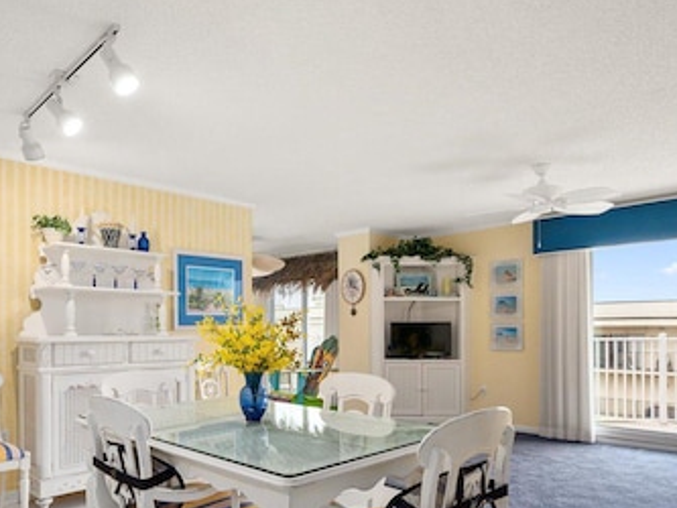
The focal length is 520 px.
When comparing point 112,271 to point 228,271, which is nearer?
point 112,271

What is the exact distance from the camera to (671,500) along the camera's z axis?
362cm

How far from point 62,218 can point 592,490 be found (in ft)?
14.1

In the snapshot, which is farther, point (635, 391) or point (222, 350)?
point (635, 391)

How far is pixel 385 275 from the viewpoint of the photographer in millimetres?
6416

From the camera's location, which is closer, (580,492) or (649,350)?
(580,492)

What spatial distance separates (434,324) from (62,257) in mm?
4300

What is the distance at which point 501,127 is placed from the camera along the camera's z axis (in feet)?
11.2

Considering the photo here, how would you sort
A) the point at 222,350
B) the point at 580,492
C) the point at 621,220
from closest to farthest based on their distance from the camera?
1. the point at 222,350
2. the point at 580,492
3. the point at 621,220

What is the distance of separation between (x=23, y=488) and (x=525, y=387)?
5.10 meters

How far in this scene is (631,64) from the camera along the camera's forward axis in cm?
267

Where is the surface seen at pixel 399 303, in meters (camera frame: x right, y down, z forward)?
(0.72, 0.66, 6.55)

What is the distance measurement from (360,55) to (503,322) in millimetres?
4520

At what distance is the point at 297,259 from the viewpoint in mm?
7848

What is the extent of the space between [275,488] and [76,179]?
3202mm

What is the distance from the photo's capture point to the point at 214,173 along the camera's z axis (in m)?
4.13

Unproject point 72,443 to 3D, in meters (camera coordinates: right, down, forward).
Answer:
(-1.74, 1.24, 3.08)

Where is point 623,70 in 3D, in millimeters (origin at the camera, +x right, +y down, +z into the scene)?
(1326, -847, 2724)

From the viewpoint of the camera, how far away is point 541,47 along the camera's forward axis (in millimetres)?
2476

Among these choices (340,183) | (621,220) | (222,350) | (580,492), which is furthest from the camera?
(621,220)

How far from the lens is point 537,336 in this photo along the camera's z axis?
19.6ft

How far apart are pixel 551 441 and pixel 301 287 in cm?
393

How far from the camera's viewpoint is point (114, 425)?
171 centimetres
